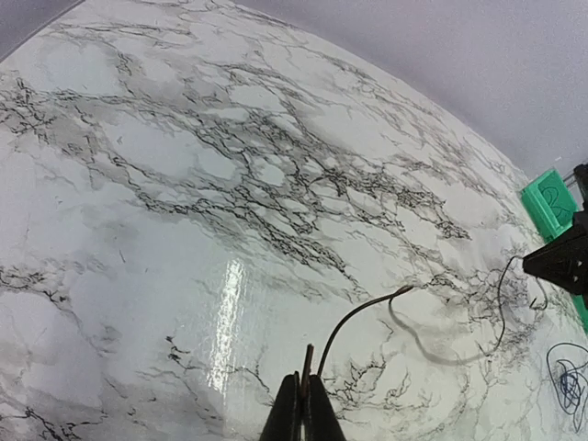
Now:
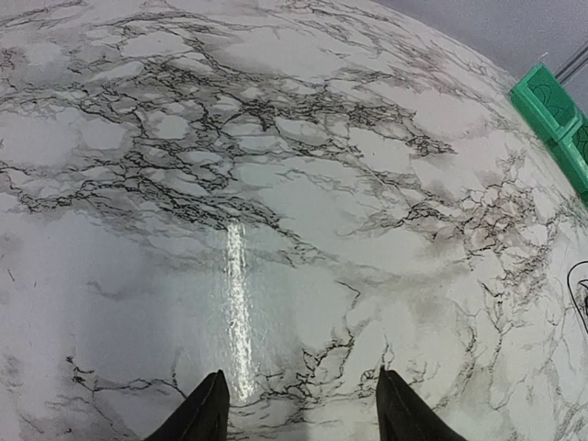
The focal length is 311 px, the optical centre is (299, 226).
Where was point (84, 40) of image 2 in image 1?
[197, 73]
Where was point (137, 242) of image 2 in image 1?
[242, 258]
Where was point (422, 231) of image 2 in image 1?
[439, 295]
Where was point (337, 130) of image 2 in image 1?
[389, 207]
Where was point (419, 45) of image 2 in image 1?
[454, 141]
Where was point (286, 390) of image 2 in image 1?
[335, 392]
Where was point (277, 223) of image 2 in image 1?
[344, 269]
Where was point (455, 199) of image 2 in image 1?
[465, 276]
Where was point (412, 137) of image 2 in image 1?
[441, 221]
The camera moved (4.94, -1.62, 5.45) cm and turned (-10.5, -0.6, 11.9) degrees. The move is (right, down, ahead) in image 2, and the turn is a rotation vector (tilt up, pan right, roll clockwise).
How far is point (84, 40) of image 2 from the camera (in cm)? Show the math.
Same point in image 1: (197, 73)
Lens distortion: too large to triangulate
Estimated depth: about 18.6 cm
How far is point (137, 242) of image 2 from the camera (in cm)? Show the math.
Same point in image 1: (242, 258)
Lens distortion: too large to triangulate
Estimated depth: about 14.4 cm
